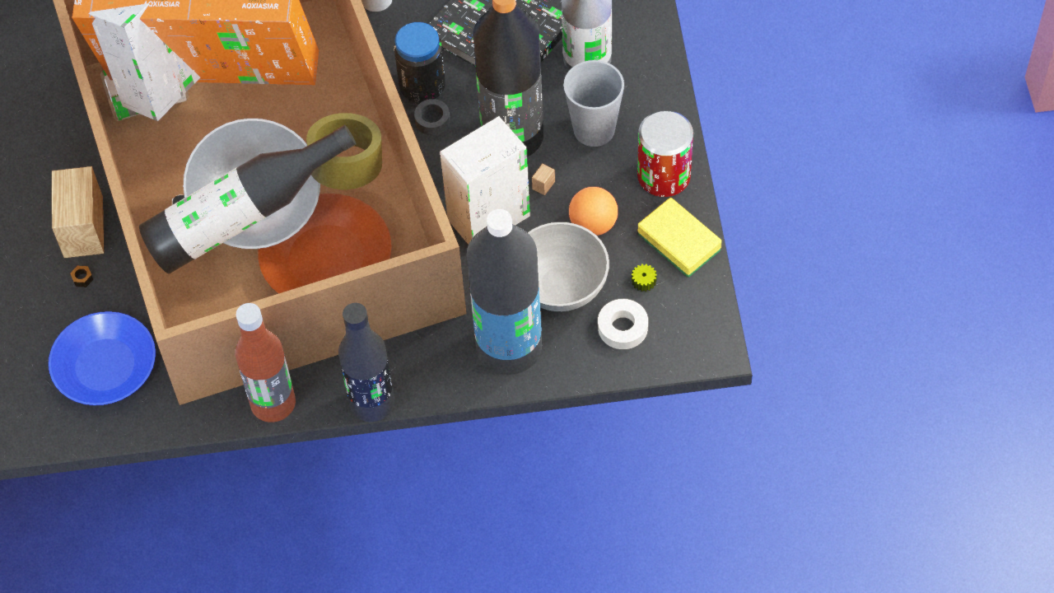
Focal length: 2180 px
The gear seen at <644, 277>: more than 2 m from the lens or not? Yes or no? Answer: yes
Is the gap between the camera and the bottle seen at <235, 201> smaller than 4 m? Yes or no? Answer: yes
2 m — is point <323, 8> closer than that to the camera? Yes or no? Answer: no
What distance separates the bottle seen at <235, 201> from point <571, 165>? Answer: 0.50 m
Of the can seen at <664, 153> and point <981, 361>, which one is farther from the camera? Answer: point <981, 361>
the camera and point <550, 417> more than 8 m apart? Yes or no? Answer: no
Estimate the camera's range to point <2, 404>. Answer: 2.89 m
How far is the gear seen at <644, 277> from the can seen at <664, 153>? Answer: 0.17 m
